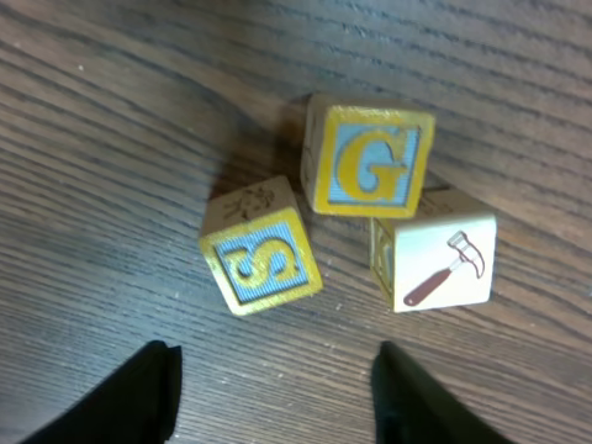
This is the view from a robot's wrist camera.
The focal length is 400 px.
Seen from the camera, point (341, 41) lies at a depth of 4.9 inches.
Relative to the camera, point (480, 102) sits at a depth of 5.4 inches.
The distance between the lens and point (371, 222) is 5.8 inches.
